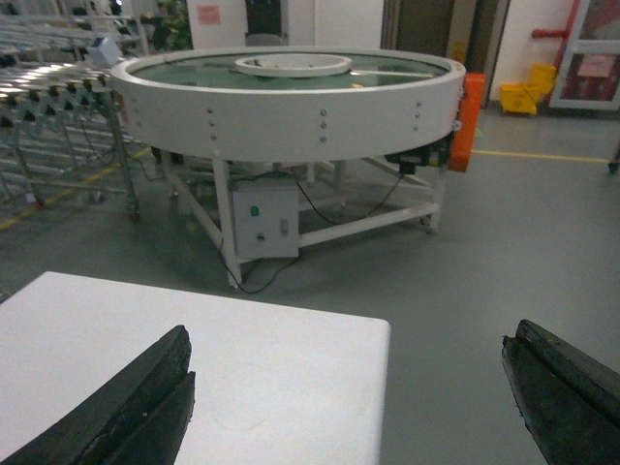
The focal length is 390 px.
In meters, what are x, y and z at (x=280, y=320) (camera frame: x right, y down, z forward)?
(-0.045, 0.094, 0.466)

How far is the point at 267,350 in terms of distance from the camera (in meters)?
0.426

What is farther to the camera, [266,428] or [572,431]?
[266,428]

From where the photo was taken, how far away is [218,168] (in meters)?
1.416

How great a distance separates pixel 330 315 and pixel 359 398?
11.9 centimetres

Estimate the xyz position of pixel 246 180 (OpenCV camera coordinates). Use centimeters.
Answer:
(-28.2, -23.9, 153.5)

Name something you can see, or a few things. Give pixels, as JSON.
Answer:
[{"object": "white counter", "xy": [195, 359]}]

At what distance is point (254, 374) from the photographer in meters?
0.399

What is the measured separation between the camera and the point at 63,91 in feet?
5.664

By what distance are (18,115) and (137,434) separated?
6.292 ft

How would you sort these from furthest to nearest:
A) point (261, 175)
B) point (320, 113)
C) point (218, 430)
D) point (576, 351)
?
1. point (261, 175)
2. point (320, 113)
3. point (218, 430)
4. point (576, 351)

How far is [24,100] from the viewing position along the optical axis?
155.5 cm

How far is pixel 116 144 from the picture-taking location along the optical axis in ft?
6.769

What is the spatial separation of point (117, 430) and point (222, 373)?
35.2cm

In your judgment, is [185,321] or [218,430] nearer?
[218,430]

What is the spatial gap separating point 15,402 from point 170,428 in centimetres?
40.0

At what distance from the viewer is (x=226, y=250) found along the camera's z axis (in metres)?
1.605

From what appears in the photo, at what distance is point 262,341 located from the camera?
0.437 m
